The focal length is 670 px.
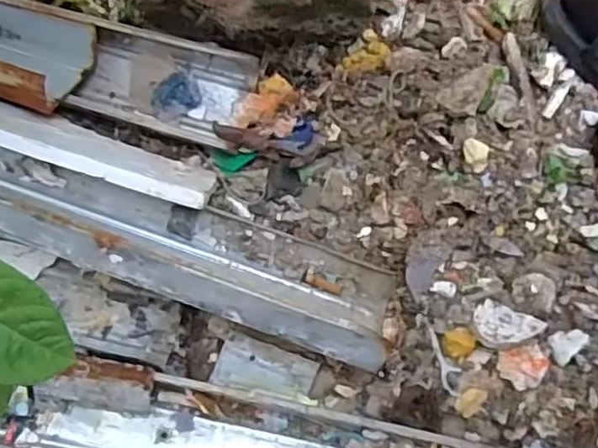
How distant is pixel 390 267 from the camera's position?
54.4cm

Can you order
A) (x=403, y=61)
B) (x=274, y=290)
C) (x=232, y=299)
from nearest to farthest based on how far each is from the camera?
(x=232, y=299) → (x=274, y=290) → (x=403, y=61)

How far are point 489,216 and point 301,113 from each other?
0.174 m

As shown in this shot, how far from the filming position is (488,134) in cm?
57.7

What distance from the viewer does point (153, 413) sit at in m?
0.494

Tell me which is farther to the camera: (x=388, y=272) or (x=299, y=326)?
(x=388, y=272)

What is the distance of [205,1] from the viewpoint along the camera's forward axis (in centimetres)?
55.9

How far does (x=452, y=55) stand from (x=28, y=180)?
1.220 feet

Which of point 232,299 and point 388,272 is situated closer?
point 232,299

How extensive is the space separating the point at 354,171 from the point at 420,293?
114mm

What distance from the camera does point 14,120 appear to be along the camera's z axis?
19.50 inches

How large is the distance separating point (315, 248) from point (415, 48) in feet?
0.668

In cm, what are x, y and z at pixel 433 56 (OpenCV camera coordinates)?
(11.6, -14.5, 58.9)

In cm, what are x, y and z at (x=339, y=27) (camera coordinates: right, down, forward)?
(3.3, -16.5, 56.4)

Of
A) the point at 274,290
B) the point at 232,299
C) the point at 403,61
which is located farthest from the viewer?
the point at 403,61

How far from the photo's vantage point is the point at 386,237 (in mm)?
546

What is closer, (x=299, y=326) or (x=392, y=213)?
(x=299, y=326)

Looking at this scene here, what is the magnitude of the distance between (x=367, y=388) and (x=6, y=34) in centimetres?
42.2

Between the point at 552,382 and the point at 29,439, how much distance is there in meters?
0.399

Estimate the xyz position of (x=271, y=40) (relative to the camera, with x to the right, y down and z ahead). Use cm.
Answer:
(-2.4, -15.5, 56.5)

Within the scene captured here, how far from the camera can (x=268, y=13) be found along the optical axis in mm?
538

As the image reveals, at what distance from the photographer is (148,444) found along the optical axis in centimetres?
48.4

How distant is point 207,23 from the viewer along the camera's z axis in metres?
0.568
